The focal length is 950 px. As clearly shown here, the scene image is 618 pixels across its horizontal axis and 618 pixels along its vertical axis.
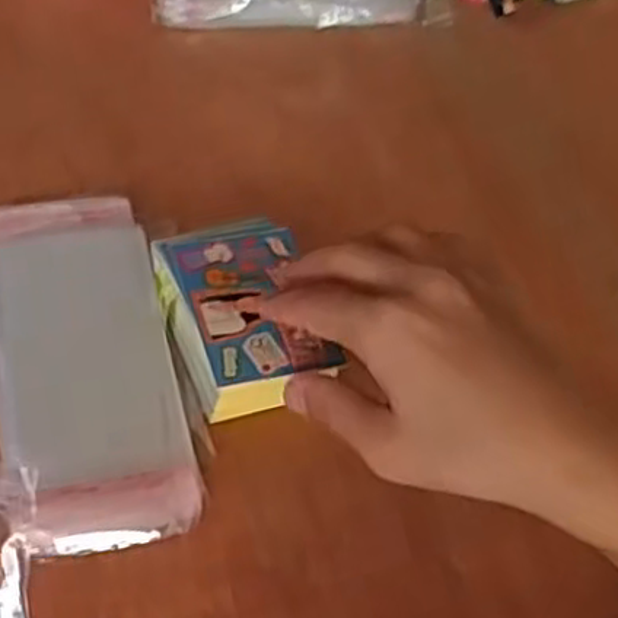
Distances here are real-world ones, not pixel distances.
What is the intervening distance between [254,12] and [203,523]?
1.536 feet

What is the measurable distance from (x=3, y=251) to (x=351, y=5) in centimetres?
38.7

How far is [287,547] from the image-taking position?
0.396 m

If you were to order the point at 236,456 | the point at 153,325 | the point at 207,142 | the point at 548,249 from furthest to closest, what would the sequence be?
1. the point at 207,142
2. the point at 548,249
3. the point at 153,325
4. the point at 236,456

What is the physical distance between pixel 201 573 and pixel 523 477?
0.138 meters

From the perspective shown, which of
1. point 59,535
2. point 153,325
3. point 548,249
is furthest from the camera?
point 548,249

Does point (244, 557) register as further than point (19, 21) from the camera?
No

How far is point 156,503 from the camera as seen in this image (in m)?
0.394

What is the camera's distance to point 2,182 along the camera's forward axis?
0.577 m

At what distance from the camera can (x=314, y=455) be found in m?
0.431

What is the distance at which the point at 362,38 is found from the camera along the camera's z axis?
2.434 ft

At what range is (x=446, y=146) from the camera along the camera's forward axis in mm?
638

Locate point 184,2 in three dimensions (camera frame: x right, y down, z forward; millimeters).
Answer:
(-97, -238, 736)

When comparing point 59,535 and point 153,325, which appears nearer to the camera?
point 59,535

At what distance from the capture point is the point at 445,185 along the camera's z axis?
606 mm

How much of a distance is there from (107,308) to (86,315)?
0.037 ft

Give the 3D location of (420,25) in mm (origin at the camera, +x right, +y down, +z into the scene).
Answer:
(90, -229, 768)

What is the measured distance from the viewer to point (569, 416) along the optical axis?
34.6 centimetres

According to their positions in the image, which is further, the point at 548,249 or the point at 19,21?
the point at 19,21

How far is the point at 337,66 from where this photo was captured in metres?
0.706

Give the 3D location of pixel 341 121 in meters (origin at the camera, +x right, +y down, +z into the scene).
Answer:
(0.023, -0.129, 0.652)

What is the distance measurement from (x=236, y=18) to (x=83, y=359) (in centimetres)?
38.3

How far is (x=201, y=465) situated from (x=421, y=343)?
132mm
